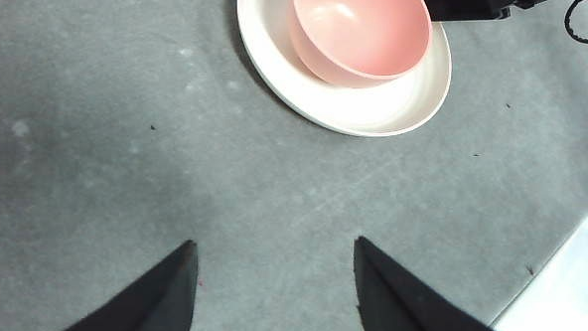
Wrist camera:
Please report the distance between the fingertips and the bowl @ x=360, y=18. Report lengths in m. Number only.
0.338
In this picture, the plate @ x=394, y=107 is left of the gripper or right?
right
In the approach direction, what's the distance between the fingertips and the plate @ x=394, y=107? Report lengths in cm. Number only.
27.6
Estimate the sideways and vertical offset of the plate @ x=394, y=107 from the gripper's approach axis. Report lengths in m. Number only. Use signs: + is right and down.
(0.101, 0.038)
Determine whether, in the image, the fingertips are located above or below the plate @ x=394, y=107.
below
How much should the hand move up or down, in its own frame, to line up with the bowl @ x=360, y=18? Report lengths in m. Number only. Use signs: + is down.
-0.033
